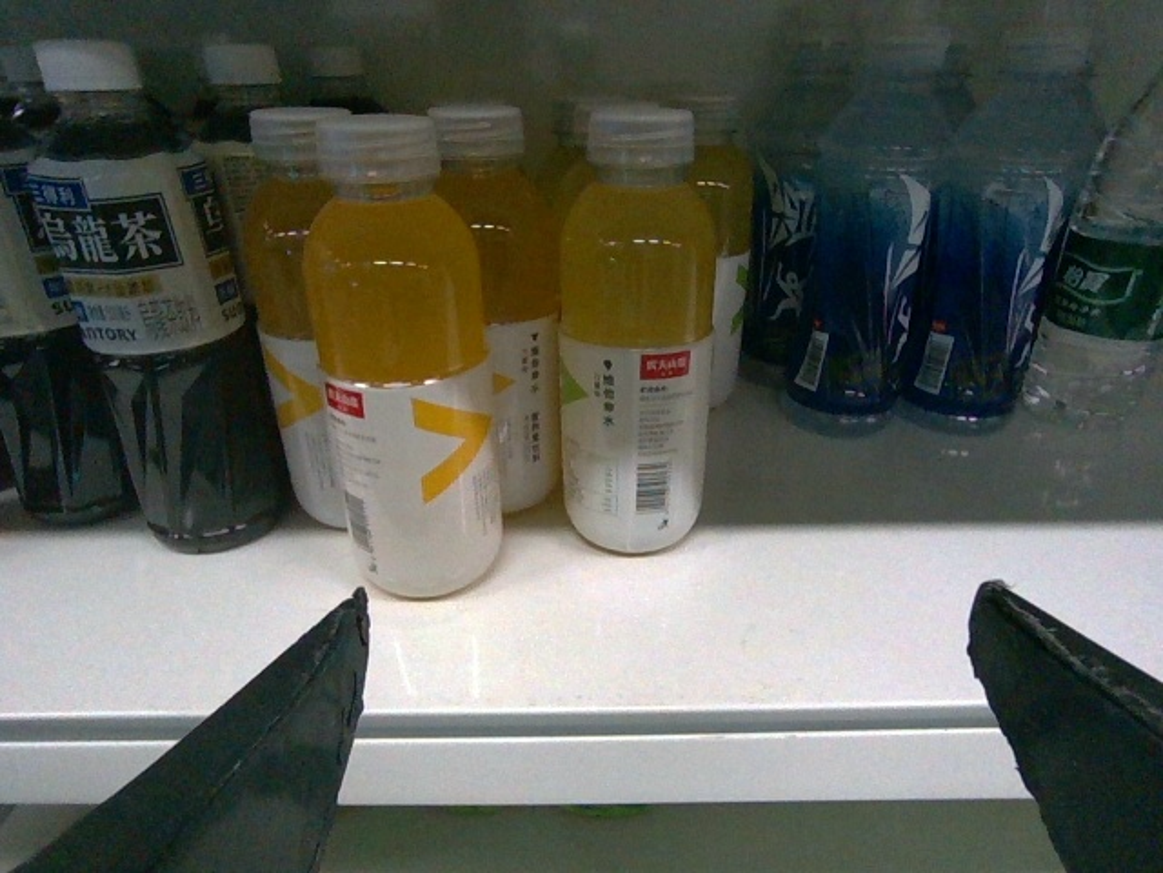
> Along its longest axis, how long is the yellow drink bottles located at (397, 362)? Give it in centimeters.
18.5 cm.
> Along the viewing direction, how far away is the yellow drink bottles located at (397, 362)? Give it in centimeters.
25.6 cm.
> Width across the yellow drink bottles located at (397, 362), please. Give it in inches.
2.4 in.
